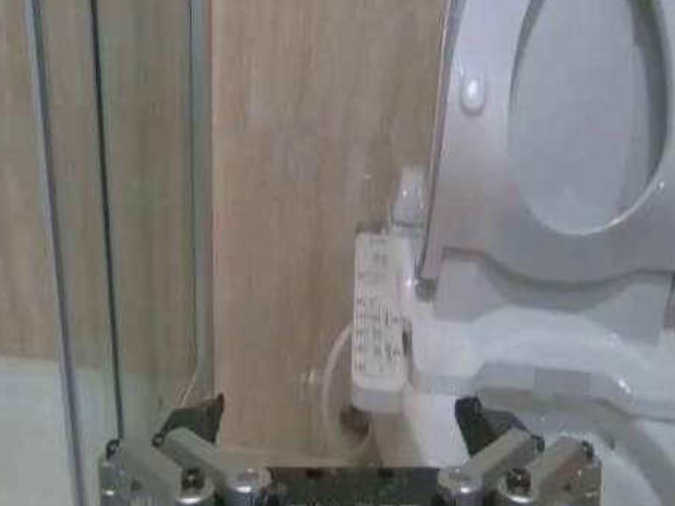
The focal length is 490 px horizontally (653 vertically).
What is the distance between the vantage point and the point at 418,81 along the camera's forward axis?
37.67 inches

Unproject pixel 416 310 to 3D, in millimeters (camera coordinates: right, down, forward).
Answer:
(113, 62, 709)

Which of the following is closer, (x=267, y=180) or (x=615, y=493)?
(x=615, y=493)

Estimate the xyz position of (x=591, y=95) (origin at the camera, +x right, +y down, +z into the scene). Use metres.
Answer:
(0.356, -0.167, 0.690)

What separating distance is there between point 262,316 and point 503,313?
55.8 cm

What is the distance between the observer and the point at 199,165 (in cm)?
77.4

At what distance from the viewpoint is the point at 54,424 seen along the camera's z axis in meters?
1.026

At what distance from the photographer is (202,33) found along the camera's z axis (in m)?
0.777

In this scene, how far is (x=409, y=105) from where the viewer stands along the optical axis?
968 millimetres

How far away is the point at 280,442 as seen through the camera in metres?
1.183

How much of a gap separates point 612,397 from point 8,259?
119.3 centimetres

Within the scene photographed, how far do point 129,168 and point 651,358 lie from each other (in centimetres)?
74.6

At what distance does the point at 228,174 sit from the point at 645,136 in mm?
732

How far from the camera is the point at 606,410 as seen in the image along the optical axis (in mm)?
697

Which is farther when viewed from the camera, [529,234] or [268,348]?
[268,348]

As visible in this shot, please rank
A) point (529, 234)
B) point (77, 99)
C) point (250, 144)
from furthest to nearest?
point (250, 144), point (529, 234), point (77, 99)

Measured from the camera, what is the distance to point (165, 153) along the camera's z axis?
2.496 feet

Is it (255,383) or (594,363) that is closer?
(594,363)

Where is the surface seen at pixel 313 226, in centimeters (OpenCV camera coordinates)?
(-5.4, -4.3, 103.5)

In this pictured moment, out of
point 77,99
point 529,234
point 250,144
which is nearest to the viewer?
point 77,99

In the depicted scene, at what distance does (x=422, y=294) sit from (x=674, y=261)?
1.115 feet

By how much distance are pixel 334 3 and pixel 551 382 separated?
2.054 feet

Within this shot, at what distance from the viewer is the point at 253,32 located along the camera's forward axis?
936 millimetres
